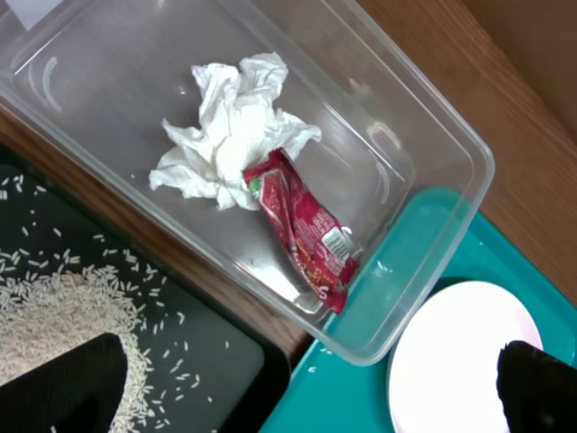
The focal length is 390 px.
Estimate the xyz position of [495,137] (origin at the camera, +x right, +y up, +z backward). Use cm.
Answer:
(23.1, 8.8, -41.9)

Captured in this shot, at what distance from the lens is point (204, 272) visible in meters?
0.317

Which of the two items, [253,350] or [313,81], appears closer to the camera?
[253,350]

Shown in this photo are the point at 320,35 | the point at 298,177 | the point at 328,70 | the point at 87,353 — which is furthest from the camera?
the point at 328,70

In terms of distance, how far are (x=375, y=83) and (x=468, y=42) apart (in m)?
0.191

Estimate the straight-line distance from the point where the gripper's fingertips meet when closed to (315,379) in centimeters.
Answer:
26.4

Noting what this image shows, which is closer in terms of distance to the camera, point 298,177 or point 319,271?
point 298,177

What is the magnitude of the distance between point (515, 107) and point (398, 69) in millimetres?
243

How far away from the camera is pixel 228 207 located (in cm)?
30.0

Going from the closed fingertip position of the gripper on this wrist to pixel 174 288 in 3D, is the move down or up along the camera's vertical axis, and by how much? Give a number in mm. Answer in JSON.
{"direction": "down", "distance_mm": 21}

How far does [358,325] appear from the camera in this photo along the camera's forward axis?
0.323 m

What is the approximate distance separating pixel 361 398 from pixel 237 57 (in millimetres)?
319

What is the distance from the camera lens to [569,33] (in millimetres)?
371

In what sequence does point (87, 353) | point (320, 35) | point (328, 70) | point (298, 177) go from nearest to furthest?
point (87, 353) < point (298, 177) < point (320, 35) < point (328, 70)

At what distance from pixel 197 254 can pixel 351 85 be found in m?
0.194

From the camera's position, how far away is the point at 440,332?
0.367 m

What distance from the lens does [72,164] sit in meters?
0.295

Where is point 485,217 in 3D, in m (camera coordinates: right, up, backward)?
(0.201, -0.001, -0.385)

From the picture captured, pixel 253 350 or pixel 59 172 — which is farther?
pixel 253 350

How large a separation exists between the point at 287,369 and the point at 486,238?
24.2 centimetres

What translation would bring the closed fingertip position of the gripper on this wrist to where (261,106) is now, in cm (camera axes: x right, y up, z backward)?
(-2.5, 11.4, -18.9)

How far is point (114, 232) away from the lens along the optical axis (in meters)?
0.298

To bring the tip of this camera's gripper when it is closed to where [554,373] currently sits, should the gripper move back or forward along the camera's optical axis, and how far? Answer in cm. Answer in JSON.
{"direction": "back", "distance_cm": 2.3}

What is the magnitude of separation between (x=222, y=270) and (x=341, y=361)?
13.6 cm

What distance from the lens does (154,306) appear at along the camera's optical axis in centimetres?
30.2

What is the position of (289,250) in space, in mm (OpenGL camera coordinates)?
(1, -26, -297)

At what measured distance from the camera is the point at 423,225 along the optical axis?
36.8 cm
